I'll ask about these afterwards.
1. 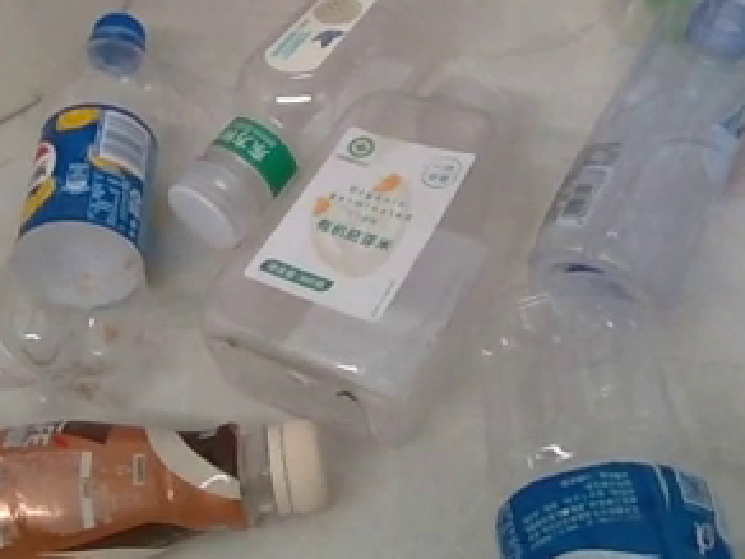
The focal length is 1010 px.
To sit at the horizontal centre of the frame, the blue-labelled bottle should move right.
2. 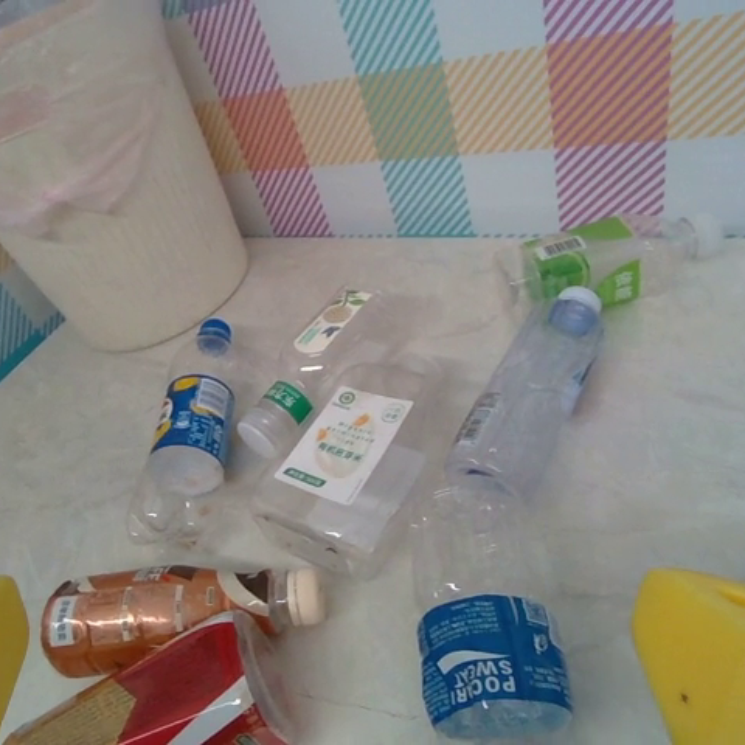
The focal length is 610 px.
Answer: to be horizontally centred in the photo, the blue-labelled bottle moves right.
